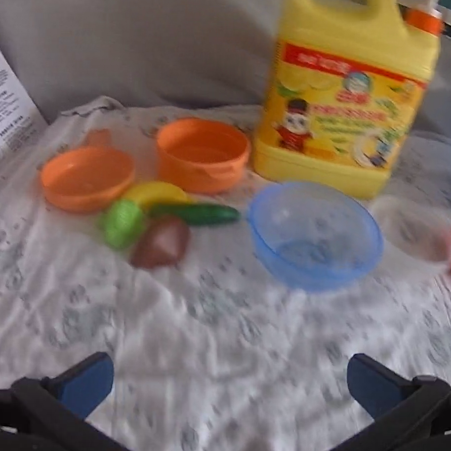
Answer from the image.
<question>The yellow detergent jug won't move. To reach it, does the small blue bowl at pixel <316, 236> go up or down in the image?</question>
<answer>up</answer>
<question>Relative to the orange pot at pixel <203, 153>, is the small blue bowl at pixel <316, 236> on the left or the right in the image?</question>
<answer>right</answer>
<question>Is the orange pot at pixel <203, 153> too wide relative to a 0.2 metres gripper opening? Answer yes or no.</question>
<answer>no</answer>
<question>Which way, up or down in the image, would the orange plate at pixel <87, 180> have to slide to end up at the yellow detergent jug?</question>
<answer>up</answer>
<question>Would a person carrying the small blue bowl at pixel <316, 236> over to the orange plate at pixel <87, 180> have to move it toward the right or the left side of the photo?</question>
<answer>left</answer>
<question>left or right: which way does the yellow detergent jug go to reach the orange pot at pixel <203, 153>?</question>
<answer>left</answer>
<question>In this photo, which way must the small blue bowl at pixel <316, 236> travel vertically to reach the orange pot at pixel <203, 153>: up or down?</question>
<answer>up</answer>
